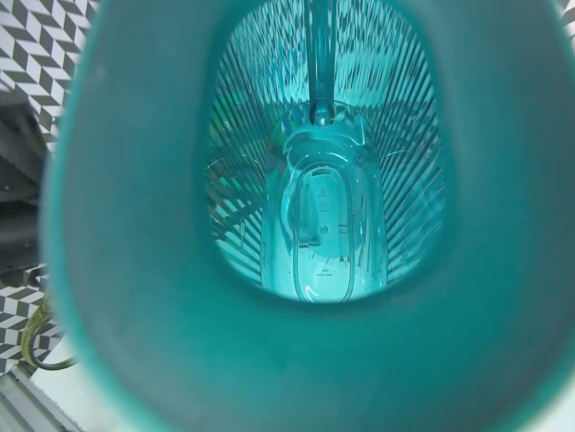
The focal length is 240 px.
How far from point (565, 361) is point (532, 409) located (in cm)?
2.2

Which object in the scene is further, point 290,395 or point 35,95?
point 35,95

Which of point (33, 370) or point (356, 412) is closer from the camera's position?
point (356, 412)

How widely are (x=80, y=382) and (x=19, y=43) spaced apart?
542mm

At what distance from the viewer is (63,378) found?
0.48 metres

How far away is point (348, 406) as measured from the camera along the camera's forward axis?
0.218ft

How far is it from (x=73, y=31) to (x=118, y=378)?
0.59 metres

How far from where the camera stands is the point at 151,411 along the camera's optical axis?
0.217ft

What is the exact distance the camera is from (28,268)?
0.696 feet

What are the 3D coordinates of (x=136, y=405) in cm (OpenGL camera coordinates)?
(-4.1, -4.8, -6.7)

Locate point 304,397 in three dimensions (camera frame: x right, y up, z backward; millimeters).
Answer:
(5, -49, -68)

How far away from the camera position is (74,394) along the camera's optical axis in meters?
0.46

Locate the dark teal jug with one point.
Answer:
(133, 224)

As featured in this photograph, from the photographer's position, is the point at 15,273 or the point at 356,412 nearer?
the point at 356,412

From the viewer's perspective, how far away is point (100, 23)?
3.64 inches

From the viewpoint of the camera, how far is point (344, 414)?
2.38 inches

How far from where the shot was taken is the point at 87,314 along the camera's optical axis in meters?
0.08

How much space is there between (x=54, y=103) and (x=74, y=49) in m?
0.09
